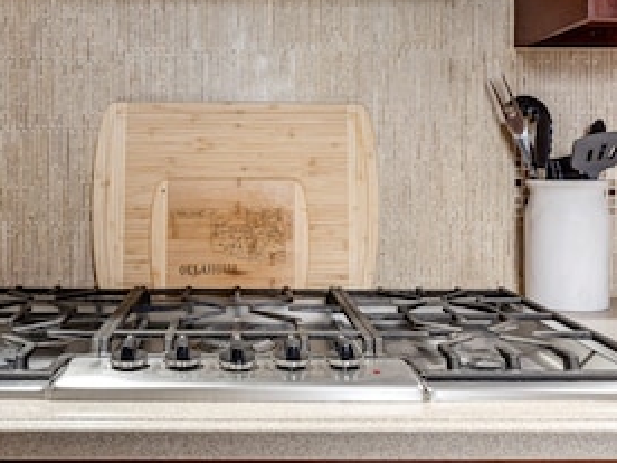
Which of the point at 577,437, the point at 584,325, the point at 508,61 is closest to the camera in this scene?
the point at 577,437

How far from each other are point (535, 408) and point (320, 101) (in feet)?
2.53

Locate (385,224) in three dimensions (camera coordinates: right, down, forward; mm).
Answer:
(133, -13, 1627)

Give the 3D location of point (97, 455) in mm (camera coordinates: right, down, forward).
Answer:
(-209, 219, 908)

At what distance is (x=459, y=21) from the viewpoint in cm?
161

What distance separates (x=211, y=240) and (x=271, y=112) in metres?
0.24

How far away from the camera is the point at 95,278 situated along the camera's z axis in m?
1.57

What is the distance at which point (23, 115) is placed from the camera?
5.13 feet

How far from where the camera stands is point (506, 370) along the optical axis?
1054 millimetres

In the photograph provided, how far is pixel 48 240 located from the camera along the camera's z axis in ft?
5.20

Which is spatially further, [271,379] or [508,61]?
[508,61]

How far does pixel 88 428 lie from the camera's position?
0.90 m

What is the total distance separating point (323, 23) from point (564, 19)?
415mm

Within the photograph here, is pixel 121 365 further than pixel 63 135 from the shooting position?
No

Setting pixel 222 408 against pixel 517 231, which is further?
pixel 517 231

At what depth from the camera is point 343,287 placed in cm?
157

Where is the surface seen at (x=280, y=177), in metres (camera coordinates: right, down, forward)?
(-0.05, -0.09, 1.55)

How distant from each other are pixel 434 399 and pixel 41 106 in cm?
92

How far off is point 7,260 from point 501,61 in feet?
3.07

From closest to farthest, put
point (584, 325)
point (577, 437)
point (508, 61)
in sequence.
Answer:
point (577, 437) → point (584, 325) → point (508, 61)

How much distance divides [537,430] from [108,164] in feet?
2.87

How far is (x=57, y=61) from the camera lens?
156 centimetres

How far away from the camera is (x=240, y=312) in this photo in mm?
1339
